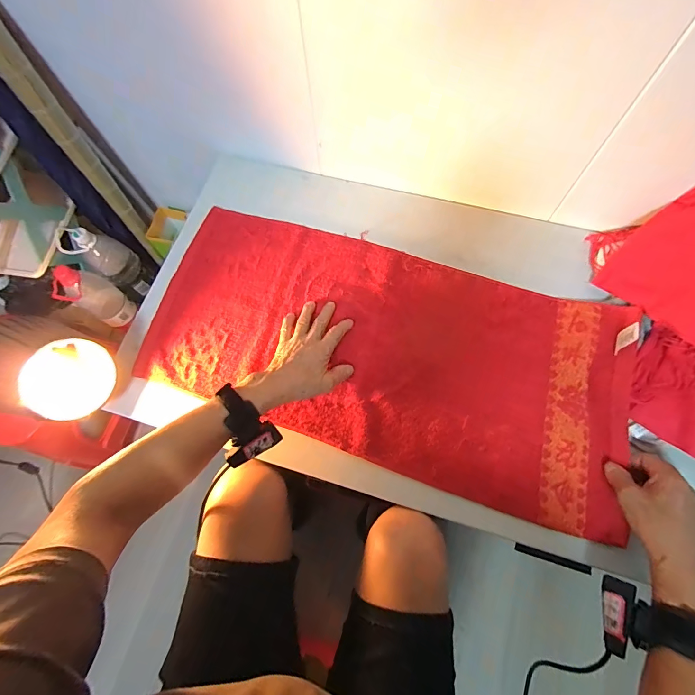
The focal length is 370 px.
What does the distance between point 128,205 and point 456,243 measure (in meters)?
0.68

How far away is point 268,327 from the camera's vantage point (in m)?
0.56

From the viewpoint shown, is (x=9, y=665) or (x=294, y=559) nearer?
(x=9, y=665)

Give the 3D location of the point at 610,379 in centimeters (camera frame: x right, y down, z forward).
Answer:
(35.4, 4.4, 49.3)

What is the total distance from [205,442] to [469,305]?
40.9 centimetres

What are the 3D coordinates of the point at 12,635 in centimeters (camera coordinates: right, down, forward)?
(-19.8, 17.0, 21.7)

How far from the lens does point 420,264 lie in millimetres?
582

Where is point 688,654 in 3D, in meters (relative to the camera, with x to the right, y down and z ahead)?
(0.293, 0.264, 0.315)

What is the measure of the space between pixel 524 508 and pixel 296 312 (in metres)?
0.41

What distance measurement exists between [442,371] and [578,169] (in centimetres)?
34.5

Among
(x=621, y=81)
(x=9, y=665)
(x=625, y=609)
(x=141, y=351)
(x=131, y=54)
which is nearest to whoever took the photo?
(x=9, y=665)

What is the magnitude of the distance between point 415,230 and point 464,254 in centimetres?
9.0

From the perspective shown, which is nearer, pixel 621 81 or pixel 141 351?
pixel 621 81

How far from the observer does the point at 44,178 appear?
0.70 meters

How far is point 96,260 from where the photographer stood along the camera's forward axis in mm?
806

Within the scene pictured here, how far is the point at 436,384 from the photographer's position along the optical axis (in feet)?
1.71

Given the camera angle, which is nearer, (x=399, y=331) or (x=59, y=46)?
(x=399, y=331)

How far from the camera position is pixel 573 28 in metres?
0.42

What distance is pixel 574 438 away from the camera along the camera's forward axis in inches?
19.05

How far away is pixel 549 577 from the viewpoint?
0.80 meters

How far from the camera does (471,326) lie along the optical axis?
54.3 cm

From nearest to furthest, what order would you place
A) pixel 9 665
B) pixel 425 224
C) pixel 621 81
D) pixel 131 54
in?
pixel 9 665, pixel 621 81, pixel 425 224, pixel 131 54

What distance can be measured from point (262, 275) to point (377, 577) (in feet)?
1.46
